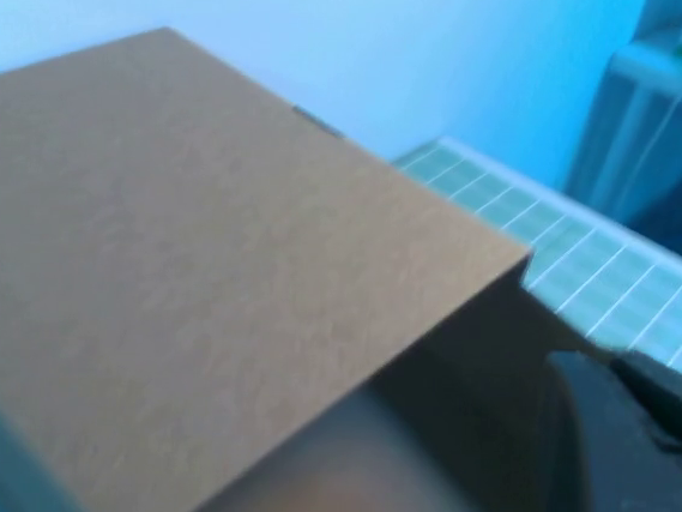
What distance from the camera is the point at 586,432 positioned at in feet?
0.301

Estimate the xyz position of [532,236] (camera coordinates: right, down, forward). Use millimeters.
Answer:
(222, -22, 850)

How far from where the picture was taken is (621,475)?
0.082m

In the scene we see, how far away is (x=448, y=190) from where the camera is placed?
901 millimetres

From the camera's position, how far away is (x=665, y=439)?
3.56 inches

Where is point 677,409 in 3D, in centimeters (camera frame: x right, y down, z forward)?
(4.4, 2.0, 9.6)

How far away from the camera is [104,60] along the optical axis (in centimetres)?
48.4

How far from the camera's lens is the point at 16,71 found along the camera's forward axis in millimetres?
468

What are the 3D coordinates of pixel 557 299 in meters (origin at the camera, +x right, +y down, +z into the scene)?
(0.230, 0.046, 0.781)

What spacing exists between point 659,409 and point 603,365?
0.049 feet

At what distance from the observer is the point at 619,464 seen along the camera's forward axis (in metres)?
0.084

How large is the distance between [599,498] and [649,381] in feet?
0.104

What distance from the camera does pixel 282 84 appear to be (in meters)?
0.674

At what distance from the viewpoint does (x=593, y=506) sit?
0.077m
